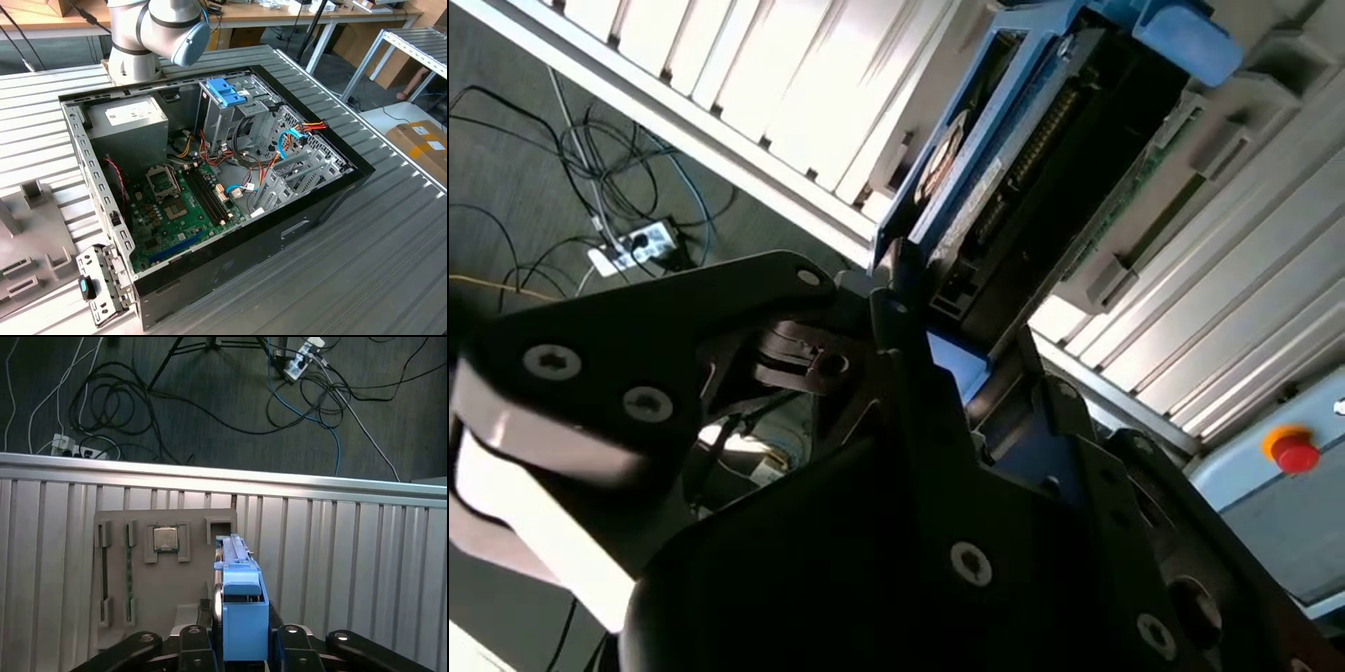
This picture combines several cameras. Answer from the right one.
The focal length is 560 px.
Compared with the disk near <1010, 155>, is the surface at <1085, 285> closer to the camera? no
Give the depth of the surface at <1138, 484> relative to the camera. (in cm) roughly 11.2 cm
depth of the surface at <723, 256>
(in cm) roughly 134.6 cm
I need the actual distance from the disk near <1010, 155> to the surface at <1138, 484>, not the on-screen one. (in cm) roughly 7.5 cm
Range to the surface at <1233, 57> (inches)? roughly 4.1 in
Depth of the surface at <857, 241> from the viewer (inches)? roughly 17.0 in
